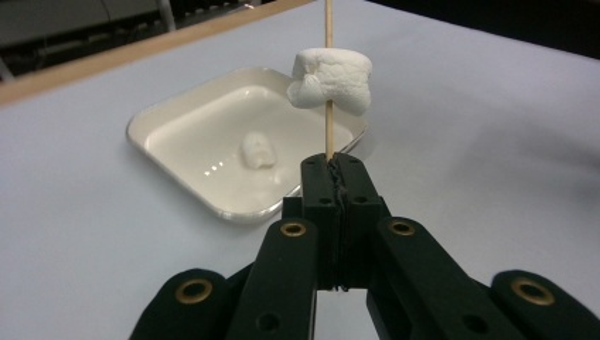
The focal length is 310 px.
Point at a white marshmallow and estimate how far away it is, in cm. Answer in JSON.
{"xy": [333, 80], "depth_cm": 13.5}
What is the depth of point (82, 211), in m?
0.199
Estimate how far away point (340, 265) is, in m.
0.083
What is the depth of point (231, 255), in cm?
18.1
